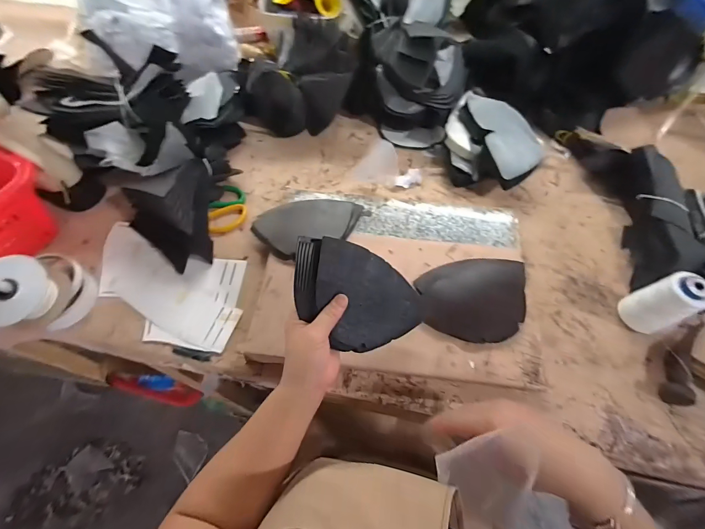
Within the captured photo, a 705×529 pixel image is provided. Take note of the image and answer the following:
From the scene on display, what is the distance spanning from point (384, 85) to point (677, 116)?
0.590m

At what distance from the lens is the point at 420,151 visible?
26.44 inches

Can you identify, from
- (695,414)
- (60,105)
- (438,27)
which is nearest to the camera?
(695,414)

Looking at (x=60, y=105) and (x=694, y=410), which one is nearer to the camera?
(x=694, y=410)

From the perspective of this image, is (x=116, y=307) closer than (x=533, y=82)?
Yes

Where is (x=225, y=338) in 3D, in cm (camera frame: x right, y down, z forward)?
(-18.2, 10.7, 47.3)

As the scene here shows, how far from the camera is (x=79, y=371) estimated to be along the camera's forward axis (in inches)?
33.44

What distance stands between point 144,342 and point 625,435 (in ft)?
2.134

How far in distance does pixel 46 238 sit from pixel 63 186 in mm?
99

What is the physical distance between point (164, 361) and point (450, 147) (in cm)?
61.1

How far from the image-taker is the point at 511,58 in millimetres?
640

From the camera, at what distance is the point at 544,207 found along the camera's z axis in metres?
0.590

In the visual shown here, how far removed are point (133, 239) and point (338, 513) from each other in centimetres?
50.7

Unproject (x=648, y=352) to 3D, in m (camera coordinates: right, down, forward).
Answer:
(0.409, 0.122, 0.454)

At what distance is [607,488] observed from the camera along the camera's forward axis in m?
0.276

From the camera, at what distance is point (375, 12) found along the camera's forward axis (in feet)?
2.058

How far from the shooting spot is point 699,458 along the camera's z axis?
1.285 ft

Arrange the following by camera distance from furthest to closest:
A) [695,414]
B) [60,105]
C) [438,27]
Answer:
[438,27], [60,105], [695,414]

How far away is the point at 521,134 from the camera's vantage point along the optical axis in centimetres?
59.5

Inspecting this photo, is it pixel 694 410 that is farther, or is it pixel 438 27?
pixel 438 27

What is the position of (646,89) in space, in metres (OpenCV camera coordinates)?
(0.618, -0.368, 0.691)

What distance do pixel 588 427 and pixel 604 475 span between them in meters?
0.155

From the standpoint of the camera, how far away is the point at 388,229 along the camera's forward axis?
0.551m
